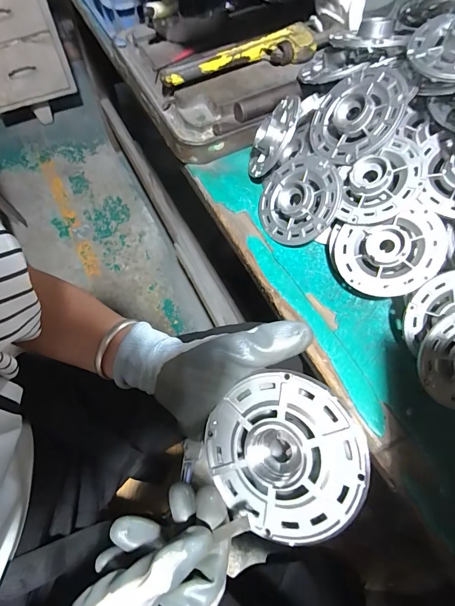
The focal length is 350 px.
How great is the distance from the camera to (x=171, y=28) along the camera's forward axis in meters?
0.579

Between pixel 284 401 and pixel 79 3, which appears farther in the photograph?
pixel 79 3

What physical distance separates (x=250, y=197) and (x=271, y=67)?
21.3cm

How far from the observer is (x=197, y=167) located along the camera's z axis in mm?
553

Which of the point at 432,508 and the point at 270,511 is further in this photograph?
the point at 432,508

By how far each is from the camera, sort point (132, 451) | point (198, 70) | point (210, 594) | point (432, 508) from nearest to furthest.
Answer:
point (210, 594) → point (432, 508) → point (132, 451) → point (198, 70)

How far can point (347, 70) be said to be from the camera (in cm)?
49.1

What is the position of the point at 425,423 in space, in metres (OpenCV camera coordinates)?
(0.210, 0.131, 0.397)

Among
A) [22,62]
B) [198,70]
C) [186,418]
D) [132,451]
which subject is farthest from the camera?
[22,62]

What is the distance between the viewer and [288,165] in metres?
0.486

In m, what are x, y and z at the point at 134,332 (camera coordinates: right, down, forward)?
(-0.079, 0.025, 0.291)

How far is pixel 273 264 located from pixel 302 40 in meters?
0.351

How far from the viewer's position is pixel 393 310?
0.454 metres

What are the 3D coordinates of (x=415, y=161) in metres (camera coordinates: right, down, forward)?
(0.207, -0.158, 0.424)

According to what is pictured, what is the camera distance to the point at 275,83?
0.550 meters

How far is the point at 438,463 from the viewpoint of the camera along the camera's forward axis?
37.9 centimetres

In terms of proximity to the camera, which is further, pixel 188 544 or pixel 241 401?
pixel 241 401

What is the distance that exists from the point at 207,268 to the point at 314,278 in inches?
25.00

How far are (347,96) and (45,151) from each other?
4.948ft

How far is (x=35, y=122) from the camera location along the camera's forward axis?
1.565 metres

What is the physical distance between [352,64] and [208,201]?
0.858 feet

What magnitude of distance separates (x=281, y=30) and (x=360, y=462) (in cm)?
61.5

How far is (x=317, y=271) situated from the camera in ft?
1.562
